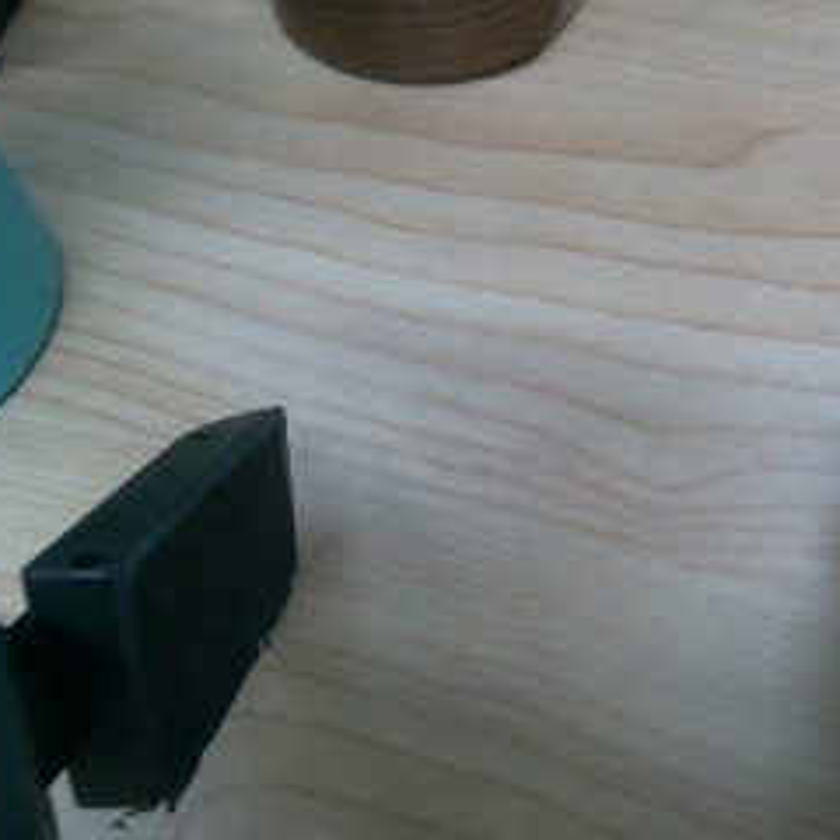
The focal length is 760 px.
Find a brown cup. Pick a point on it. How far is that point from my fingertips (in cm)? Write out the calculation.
Where the fingertips would meet: pixel (584, 463), depth ≈ 11.2 cm
Brown cup: pixel (386, 40), depth ≈ 13.7 cm
Forward = object depth - fingertip depth = 13.7 - 11.2 = 2.5 cm
Right of the fingertips ≈ -3.4 cm
Down from the fingertips ≈ -7.5 cm
Straight-line distance = √(forward² + right² + down²) = √(2.5² + (-3.4)² + (-7.5)²) = 8.6 cm
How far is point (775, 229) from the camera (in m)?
0.13
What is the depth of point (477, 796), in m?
0.09
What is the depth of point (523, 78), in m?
0.15
